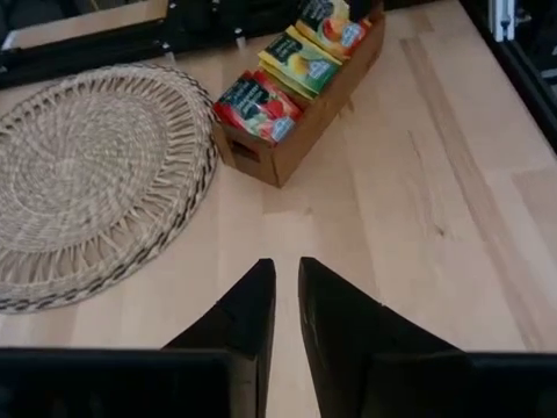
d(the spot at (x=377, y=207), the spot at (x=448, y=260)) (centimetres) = 7.7
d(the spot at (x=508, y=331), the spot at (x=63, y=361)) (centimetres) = 33.2
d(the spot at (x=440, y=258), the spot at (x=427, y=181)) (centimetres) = 8.1
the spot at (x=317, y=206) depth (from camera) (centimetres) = 37.5
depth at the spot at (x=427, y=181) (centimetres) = 37.2
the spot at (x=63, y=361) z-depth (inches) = 1.3
